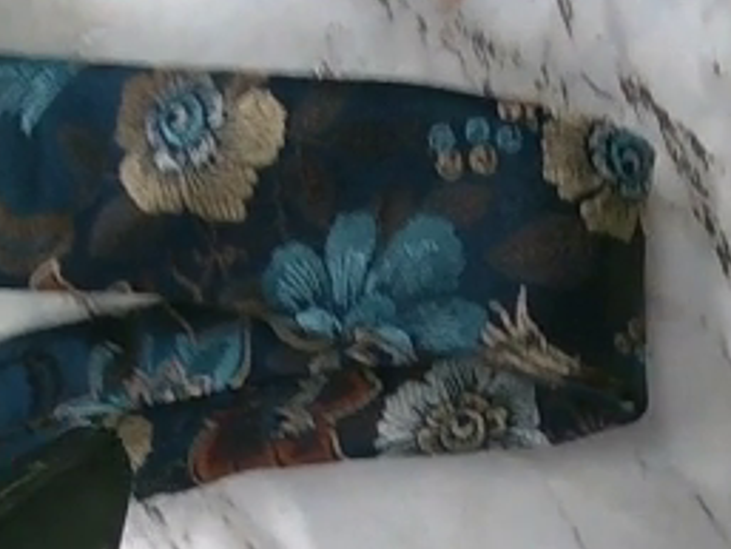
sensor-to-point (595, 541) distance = 17 cm
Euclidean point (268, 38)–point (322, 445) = 6 cm
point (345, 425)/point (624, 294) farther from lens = point (345, 425)
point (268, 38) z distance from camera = 17 cm
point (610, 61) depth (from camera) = 15 cm
